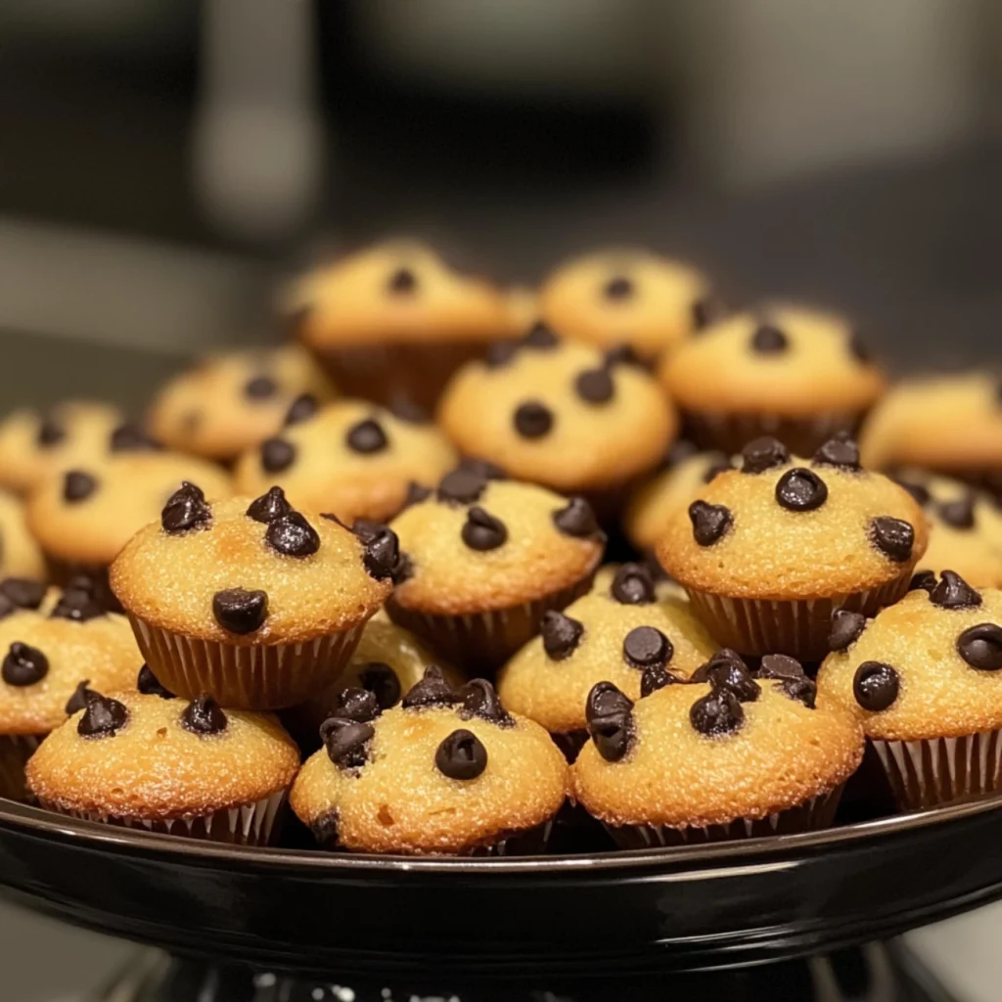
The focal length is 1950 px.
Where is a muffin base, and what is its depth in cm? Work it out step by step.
Location: (246, 666)
Endpoints: (148, 662), (341, 670)
Apparent span = √((341 - 148)² + (670 - 662)²) = 193 px
Physical span ≈ 3.5 cm
Distance from the camera = focal length · physical span / apparent span = 1950 · 3.5 / 193 = 35.4 cm
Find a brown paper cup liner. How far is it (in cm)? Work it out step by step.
Location: (205, 826)
Endpoints: (41, 805), (280, 824)
Apparent span = √((280 - 41)² + (824 - 805)²) = 240 px
Physical span ≈ 4.2 cm
Distance from the camera = focal length · physical span / apparent span = 1950 · 4.2 / 240 = 34.1 cm
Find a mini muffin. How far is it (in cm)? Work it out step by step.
Location: (715, 756)
Endpoints: (571, 775), (862, 739)
Apparent span = √((862 - 571)² + (775 - 739)²) = 293 px
Physical span ≈ 5.0 cm
Distance from the camera = focal length · physical span / apparent span = 1950 · 5.0 / 293 = 33.3 cm
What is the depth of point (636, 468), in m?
0.431
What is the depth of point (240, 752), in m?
0.341
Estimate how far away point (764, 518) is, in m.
0.360
